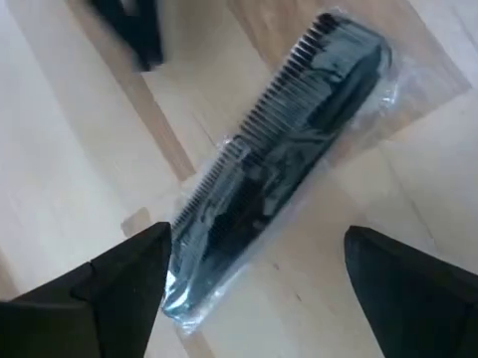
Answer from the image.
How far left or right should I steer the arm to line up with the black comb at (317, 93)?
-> right by 19 millimeters
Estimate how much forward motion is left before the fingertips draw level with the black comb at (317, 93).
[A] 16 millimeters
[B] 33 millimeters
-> [A]
